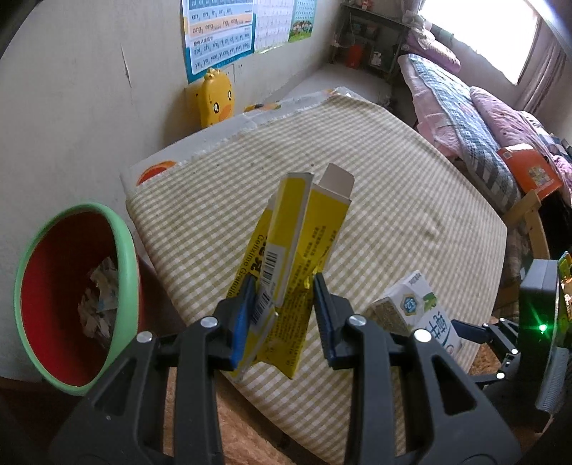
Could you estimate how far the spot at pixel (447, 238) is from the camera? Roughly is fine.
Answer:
About 265 mm
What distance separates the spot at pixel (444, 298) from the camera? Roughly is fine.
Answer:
About 217 mm
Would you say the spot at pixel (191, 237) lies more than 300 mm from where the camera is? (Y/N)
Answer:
N
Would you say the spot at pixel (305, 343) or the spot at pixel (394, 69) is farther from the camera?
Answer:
The spot at pixel (394, 69)
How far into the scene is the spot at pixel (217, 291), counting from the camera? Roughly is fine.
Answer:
About 200 mm
